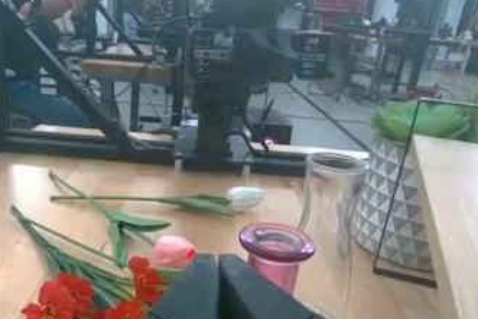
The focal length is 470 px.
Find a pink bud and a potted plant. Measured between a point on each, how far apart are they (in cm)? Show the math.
Pink bud: pixel (176, 251), depth: about 44.1 cm
Potted plant: pixel (442, 121), depth: about 44.3 cm
Difference across the image: about 28.3 cm
Depth difference = 44.3 - 44.1 = 0.2 cm
Straight-line distance = sqrt(difference across the image^2 + depth difference^2) = sqrt(28.3^2 + 0.2^2) = 28.3 cm
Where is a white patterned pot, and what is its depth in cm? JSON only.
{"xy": [403, 251], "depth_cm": 49.0}
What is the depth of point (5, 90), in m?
0.728
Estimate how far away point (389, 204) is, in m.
0.484
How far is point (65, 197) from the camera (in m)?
0.607
